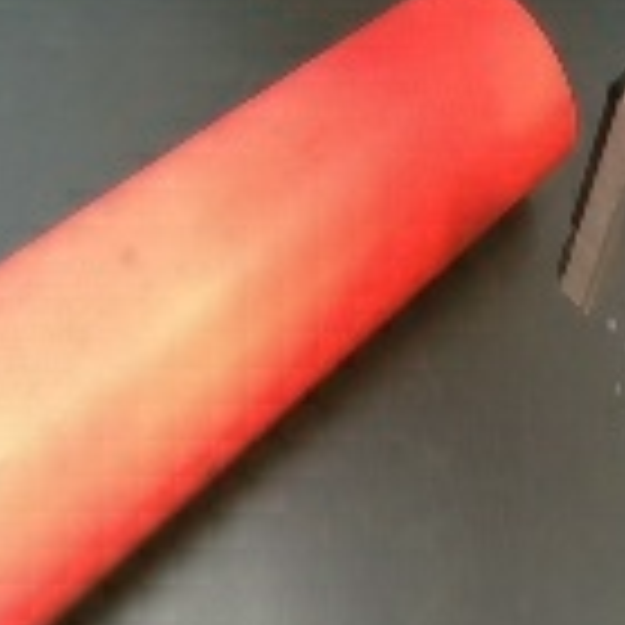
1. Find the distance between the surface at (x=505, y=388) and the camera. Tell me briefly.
It's roughly 0.164 m from the lens.
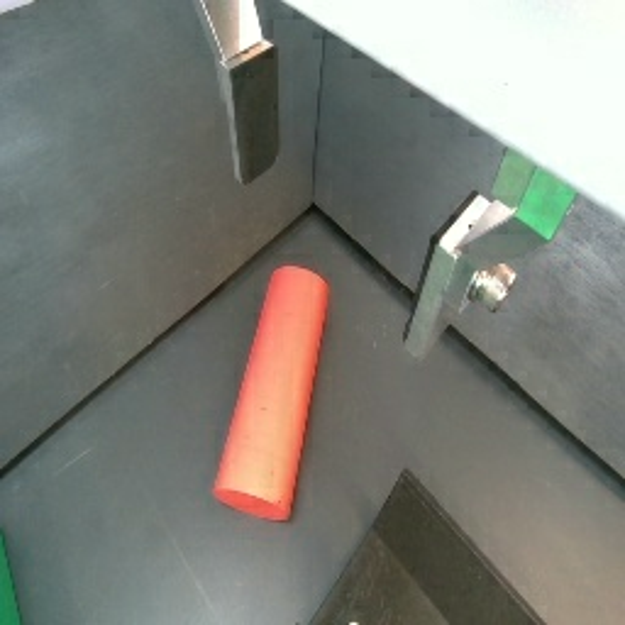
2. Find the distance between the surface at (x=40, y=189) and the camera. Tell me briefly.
It's roughly 0.282 m from the lens.
